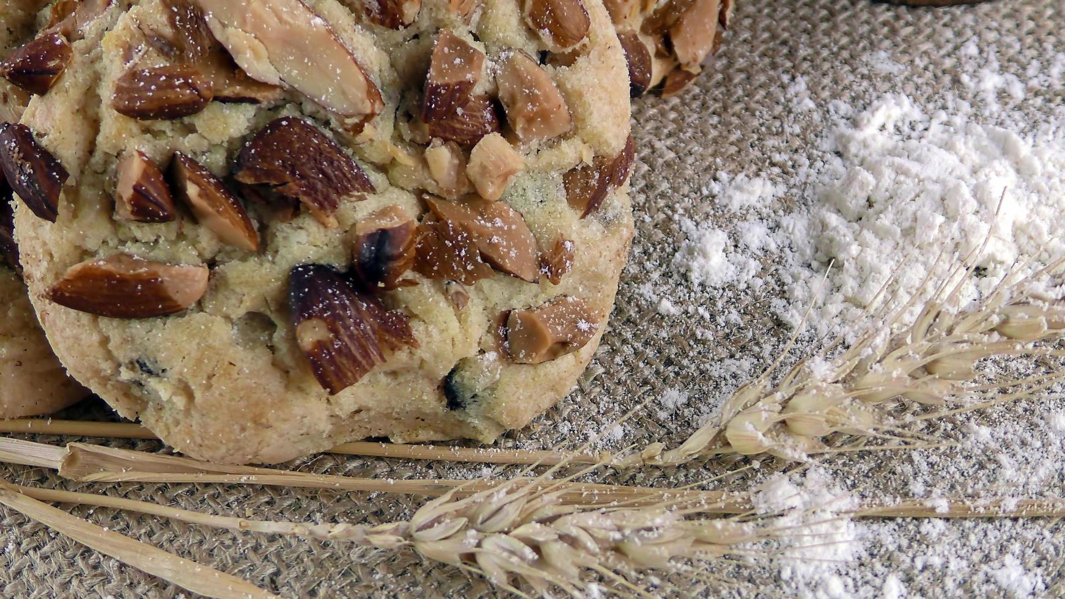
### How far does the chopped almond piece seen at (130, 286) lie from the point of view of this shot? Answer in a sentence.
Looking through the camera, the chopped almond piece seen at (130, 286) is about 14.7 cm away.

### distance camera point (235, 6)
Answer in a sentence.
From where the picture was taken, point (235, 6) is about 14.6 cm away.

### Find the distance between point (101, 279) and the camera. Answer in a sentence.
Judging by eye, point (101, 279) is 14.6 cm from the camera.

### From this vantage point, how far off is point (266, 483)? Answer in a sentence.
Point (266, 483) sits 16.5 cm from the camera.

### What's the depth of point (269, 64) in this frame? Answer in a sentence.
Looking through the camera, point (269, 64) is about 14.8 cm away.

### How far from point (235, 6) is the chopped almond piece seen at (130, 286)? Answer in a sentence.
The segment joining the chopped almond piece seen at (130, 286) and point (235, 6) has a length of 3.5 cm.

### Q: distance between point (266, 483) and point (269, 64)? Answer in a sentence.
distance from point (266, 483) to point (269, 64) is roughly 5.5 cm

